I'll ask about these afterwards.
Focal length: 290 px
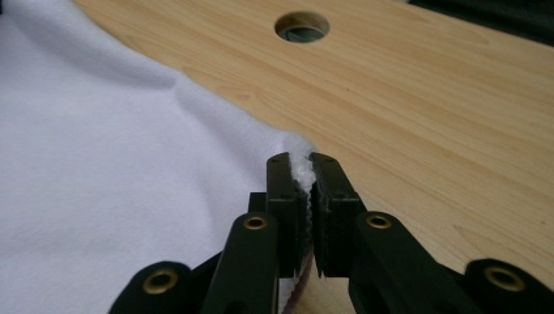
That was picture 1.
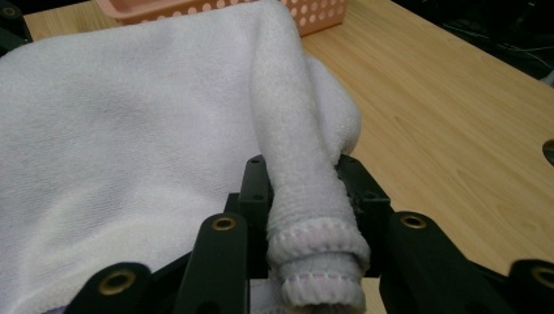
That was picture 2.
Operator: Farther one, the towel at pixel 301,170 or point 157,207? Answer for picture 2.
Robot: point 157,207
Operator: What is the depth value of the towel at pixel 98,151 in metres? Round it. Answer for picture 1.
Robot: 0.19 m
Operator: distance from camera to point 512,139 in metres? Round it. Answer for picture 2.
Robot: 0.27 m
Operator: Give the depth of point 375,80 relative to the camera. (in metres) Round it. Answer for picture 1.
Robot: 0.21 m
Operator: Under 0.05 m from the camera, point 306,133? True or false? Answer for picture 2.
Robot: false
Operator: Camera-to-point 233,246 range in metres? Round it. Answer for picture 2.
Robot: 0.06 m
